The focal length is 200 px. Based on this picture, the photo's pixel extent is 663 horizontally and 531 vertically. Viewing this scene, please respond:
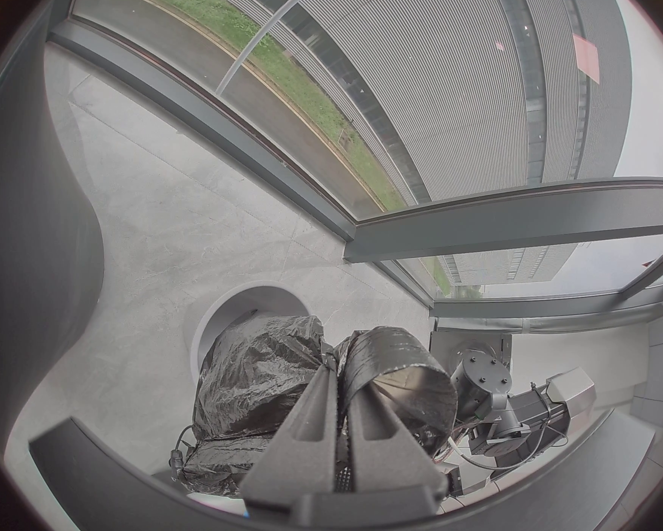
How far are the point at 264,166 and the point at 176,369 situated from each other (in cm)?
55.0

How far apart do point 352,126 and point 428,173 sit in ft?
0.876

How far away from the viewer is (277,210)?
57.0 cm

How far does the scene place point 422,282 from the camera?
1416 mm

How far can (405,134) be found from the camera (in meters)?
0.425

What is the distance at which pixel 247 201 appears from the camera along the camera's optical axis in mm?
498

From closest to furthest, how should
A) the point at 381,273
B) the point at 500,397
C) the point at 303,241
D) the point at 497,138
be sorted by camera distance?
1. the point at 500,397
2. the point at 497,138
3. the point at 303,241
4. the point at 381,273

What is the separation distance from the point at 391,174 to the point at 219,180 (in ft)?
1.619

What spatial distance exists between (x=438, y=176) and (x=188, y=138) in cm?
69.9

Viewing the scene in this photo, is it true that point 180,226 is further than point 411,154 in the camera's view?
No

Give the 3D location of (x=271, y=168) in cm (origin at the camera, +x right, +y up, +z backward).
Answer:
(-17.1, 27.3, -50.8)

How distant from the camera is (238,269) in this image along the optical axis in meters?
0.479

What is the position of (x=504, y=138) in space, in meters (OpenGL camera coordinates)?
(0.429, 0.319, -0.327)

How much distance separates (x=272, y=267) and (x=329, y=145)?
388 mm

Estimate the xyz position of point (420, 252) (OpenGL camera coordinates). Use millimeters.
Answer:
(299, 44, -619)

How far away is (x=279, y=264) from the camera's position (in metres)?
0.572

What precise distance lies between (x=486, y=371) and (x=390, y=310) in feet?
3.280

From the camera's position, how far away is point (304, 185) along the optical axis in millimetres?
598

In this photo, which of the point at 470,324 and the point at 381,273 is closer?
the point at 381,273

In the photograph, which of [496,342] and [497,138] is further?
[496,342]

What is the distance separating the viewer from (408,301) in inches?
52.03

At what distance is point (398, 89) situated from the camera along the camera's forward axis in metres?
0.323

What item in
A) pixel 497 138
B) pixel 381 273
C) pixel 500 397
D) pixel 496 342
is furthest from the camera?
pixel 496 342
